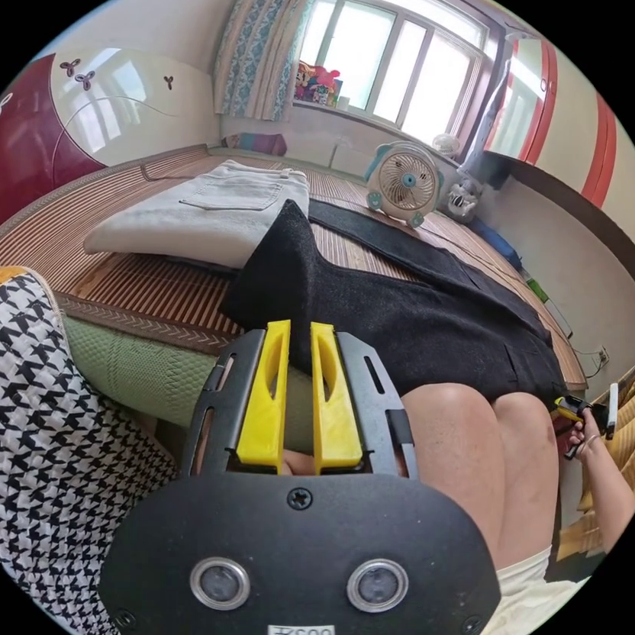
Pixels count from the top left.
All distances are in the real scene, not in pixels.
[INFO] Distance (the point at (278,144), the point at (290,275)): 185.2 cm
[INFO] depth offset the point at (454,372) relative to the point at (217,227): 8.6 cm
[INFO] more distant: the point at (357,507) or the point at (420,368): The point at (420,368)
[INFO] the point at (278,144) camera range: 145.9 cm
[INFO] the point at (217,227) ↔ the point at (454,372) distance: 46.1 cm
